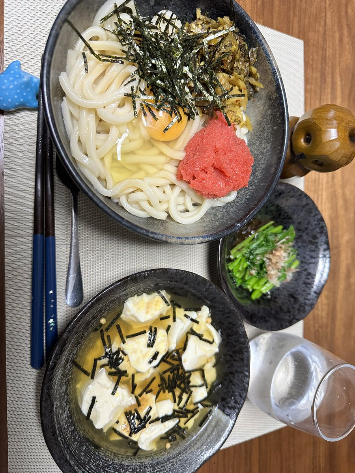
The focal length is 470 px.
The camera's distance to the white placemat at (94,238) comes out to 0.373 m.
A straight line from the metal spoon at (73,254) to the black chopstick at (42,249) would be 0.025 m long.
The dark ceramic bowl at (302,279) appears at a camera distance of 0.430 m.
